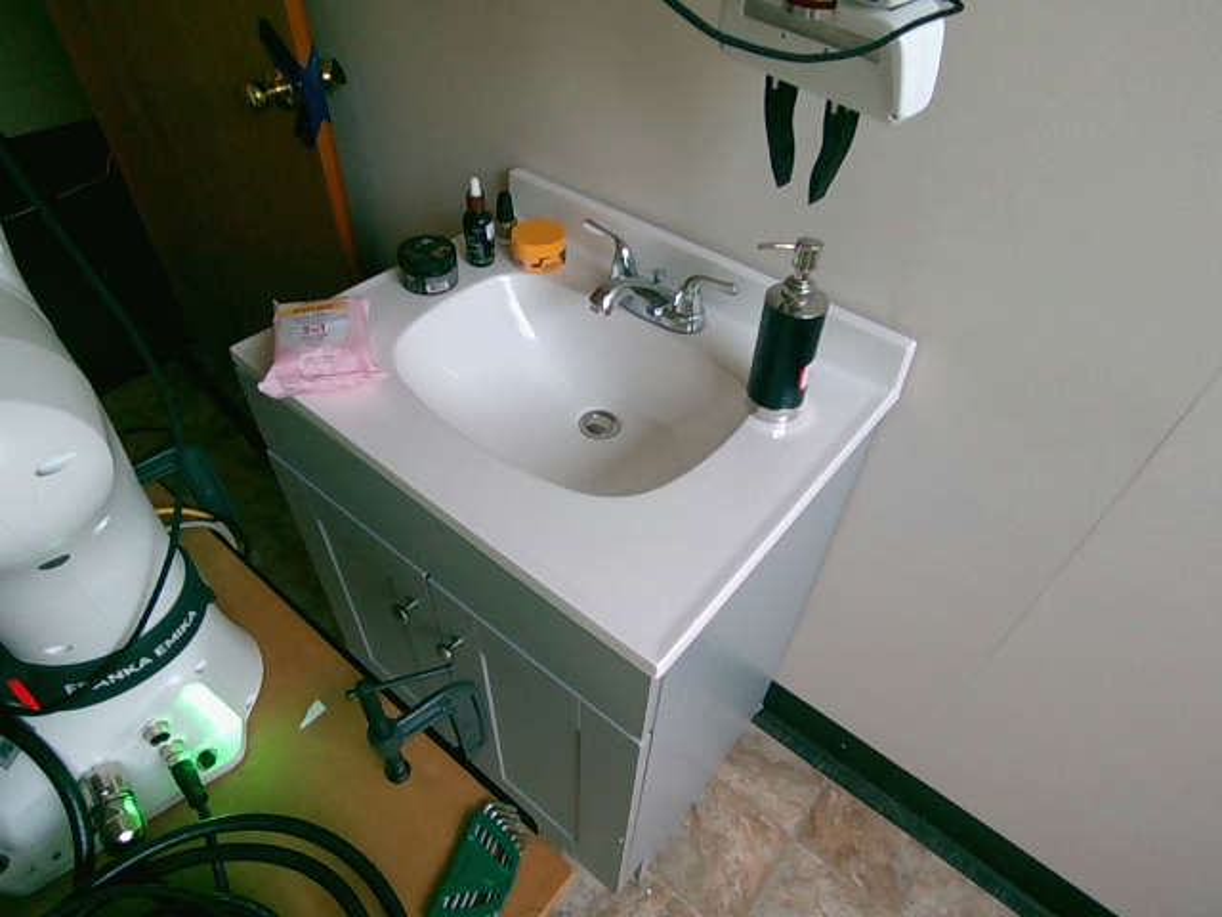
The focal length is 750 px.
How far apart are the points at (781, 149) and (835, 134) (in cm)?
7.1
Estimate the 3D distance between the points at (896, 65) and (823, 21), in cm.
7.5
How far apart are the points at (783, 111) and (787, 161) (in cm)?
5.1
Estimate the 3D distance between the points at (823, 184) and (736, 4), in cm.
16.1
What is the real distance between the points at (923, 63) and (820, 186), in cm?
13.6
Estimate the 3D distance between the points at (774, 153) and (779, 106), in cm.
4.2
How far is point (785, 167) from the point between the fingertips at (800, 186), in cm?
2.4
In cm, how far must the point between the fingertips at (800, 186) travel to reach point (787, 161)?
2.7
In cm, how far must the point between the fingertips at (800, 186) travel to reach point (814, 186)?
3.1
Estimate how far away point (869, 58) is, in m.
0.54
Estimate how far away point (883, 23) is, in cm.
51.4
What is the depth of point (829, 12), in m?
0.55
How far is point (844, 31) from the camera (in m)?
0.55
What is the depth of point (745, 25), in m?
0.62
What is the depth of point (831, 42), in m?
0.56
